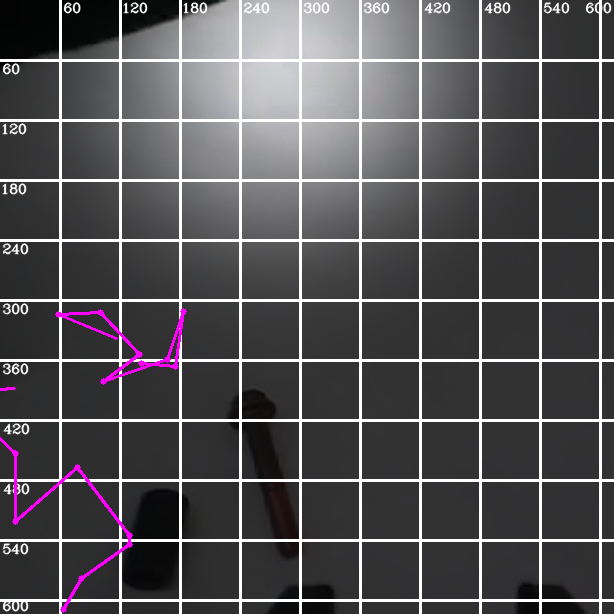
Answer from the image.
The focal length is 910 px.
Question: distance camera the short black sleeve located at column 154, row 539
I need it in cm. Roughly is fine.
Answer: 31

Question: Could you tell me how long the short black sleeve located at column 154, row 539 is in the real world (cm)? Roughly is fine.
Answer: 4

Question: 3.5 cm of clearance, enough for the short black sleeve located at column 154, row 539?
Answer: yes

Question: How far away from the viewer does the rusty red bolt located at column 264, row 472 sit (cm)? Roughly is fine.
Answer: 34

